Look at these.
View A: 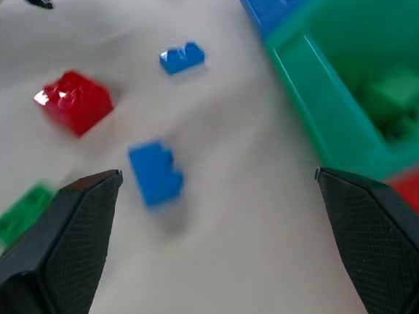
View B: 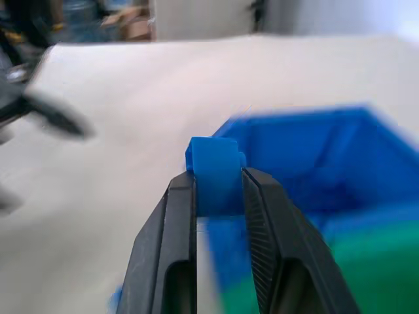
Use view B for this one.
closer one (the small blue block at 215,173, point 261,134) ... The small blue block at 215,173
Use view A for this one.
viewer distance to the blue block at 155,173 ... 15.2 centimeters
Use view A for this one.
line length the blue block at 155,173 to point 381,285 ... 11.1 centimeters
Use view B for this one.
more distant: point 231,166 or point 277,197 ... Point 231,166
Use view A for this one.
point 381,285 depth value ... 6.8 centimeters
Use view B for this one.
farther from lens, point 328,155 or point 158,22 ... Point 158,22
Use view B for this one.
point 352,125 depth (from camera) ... 24.4 centimeters
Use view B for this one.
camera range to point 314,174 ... 26.7 centimeters
